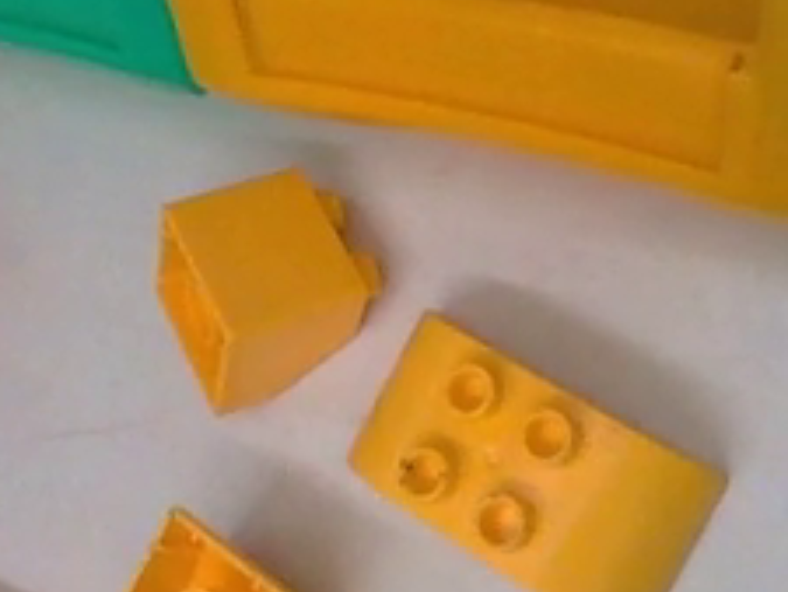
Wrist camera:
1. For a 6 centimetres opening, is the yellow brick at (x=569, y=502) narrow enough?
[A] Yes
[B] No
A
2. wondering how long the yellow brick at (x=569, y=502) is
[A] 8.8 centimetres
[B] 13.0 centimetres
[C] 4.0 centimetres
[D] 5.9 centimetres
D
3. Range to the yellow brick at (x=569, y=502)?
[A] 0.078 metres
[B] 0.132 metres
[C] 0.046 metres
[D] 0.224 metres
D
